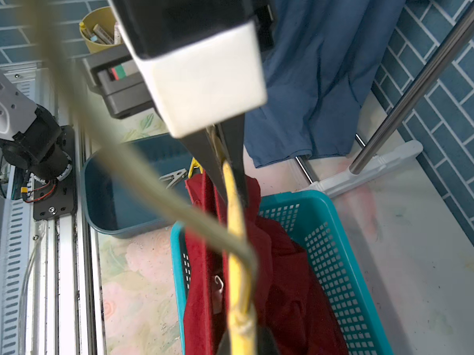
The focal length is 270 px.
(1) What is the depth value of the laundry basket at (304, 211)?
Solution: 18.2 inches.
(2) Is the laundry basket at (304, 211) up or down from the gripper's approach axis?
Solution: Down.
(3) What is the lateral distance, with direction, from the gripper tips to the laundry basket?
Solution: 4.2 inches right.
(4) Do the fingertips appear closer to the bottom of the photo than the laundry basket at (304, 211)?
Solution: Yes.
